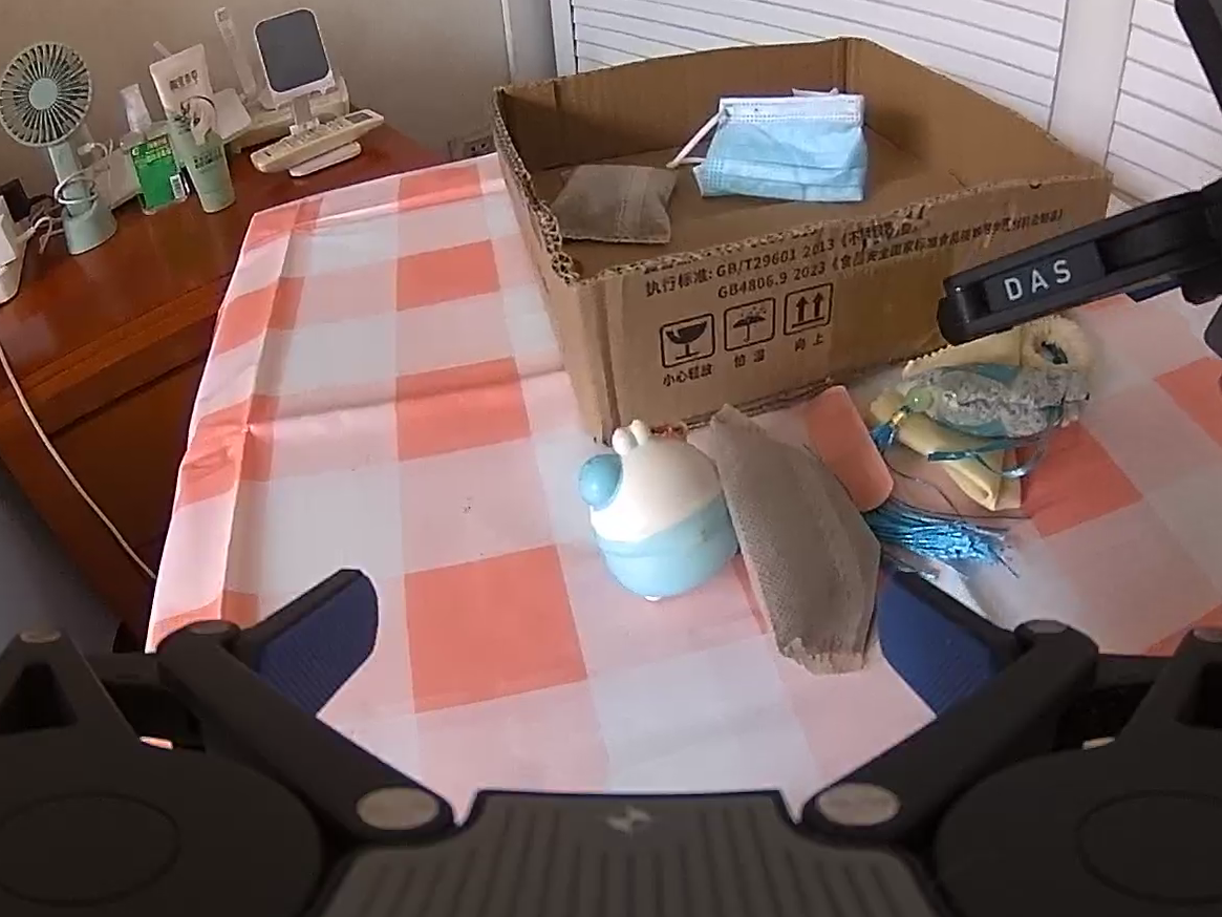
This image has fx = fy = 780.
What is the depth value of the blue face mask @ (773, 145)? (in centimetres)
40.4 cm
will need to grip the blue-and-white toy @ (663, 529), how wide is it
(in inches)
1.6 in
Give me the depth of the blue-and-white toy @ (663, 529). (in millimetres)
224 mm
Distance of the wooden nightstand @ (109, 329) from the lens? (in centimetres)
50.7 cm
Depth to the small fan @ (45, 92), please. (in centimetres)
54.3 cm
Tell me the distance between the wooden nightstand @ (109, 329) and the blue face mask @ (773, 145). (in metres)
0.497 m
